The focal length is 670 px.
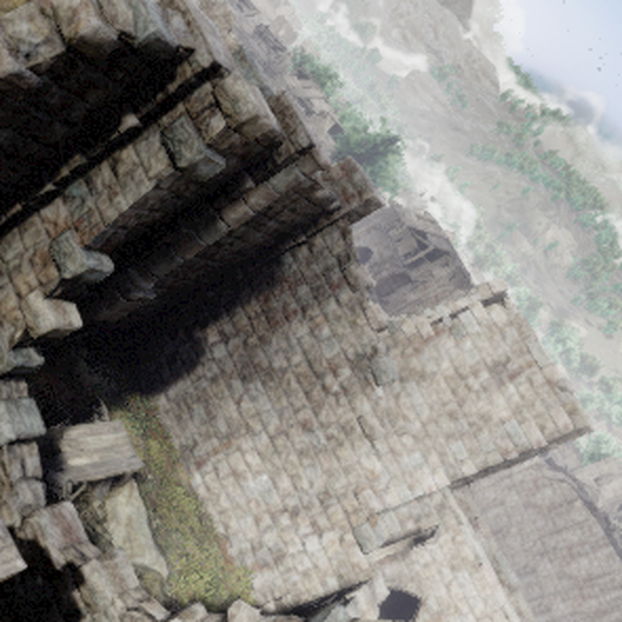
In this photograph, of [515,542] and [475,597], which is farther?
[515,542]

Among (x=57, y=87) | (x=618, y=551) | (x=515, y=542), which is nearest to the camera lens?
(x=57, y=87)

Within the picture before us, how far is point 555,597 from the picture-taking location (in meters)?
44.6

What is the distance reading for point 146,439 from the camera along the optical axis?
59.5ft

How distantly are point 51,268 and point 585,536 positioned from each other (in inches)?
1750

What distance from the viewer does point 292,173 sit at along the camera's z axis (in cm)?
1366

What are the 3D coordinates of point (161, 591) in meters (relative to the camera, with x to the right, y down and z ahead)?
(-3.44, 6.39, 14.87)

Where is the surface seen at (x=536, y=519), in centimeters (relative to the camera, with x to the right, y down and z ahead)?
(1434, 1386, 4802)

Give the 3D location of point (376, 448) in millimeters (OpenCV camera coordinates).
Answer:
(1514, 3500, 17704)

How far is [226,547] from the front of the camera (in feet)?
61.2

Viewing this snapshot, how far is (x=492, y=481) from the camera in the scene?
51.1 m

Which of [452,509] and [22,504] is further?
[452,509]

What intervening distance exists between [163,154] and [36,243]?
2.50m

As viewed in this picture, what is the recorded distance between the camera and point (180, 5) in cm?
928

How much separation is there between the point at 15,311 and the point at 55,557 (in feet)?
12.6

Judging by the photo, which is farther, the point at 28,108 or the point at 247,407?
the point at 247,407

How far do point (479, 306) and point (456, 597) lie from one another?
903 centimetres

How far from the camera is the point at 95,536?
13.9m

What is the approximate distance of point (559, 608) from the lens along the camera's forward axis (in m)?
44.1

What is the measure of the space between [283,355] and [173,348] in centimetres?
336

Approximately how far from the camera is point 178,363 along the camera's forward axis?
1931 cm

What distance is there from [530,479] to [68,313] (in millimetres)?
45351

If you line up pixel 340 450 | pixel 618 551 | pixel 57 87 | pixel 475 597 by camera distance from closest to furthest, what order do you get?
1. pixel 57 87
2. pixel 340 450
3. pixel 475 597
4. pixel 618 551
